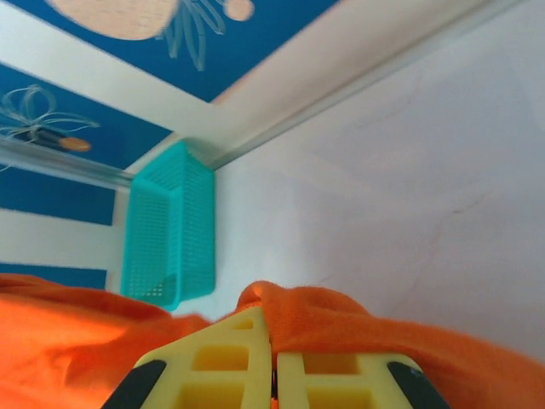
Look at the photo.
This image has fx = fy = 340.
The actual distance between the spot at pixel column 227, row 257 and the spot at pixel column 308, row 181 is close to 9.5 in.
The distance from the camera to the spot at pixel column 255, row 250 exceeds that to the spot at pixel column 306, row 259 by 3.7 in.
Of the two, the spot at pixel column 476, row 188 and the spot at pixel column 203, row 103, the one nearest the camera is the spot at pixel column 476, row 188.
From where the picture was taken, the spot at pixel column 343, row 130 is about 21.3 in away.
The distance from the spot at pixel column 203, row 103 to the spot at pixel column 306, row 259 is 13.2 in.
